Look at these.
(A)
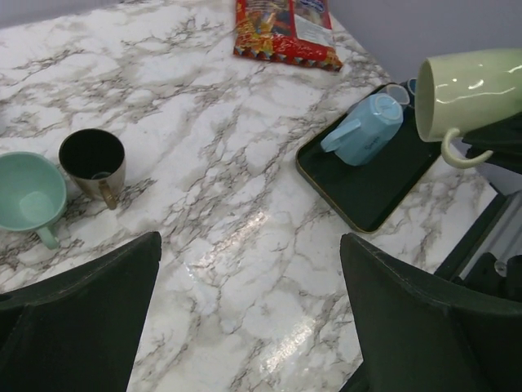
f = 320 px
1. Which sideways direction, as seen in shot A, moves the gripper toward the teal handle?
Left.
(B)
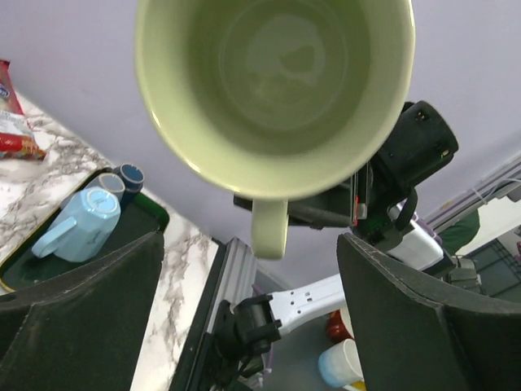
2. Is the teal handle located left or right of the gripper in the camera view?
Left.
